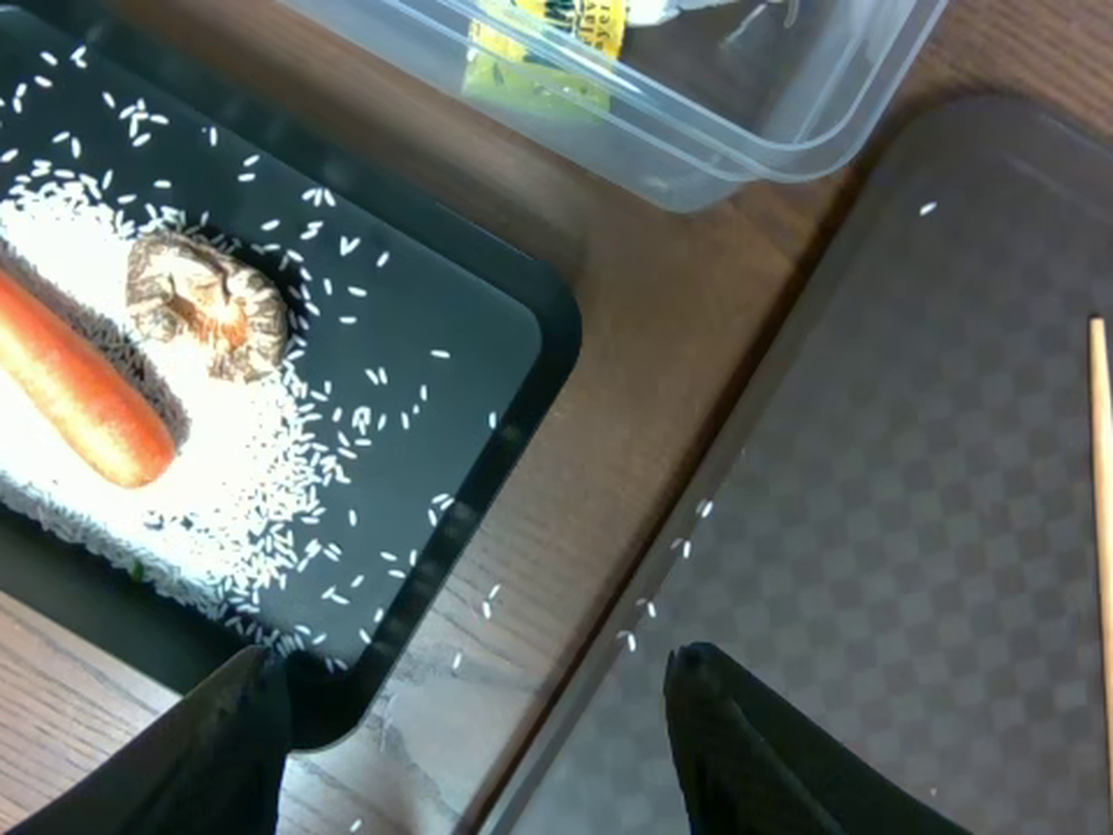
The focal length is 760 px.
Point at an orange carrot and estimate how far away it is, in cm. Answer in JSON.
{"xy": [98, 414], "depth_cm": 26.0}
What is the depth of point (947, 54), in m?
0.284
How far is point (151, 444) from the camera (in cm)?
26.7
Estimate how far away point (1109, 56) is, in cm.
28.4
